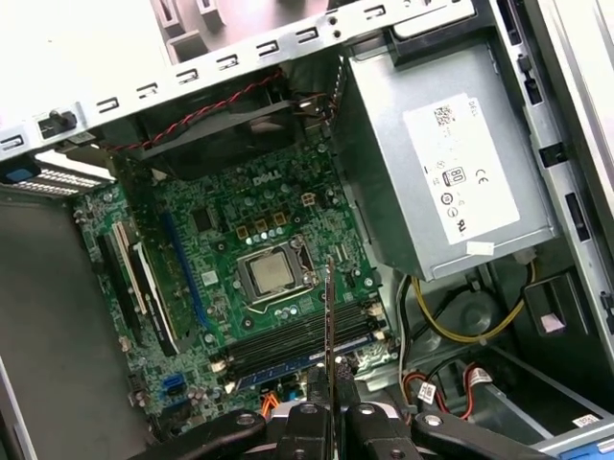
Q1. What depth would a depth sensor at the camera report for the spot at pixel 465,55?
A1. About 21.2 centimeters.

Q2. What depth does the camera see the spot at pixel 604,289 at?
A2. About 20.2 centimeters.

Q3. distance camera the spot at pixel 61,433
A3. About 25.6 centimeters.

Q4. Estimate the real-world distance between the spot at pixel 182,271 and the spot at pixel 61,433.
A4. About 14.3 centimeters.

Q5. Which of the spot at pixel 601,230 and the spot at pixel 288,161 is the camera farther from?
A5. The spot at pixel 288,161.

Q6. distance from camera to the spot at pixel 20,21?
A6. About 36.3 centimeters.

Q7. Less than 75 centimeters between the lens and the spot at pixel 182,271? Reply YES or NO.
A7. YES.

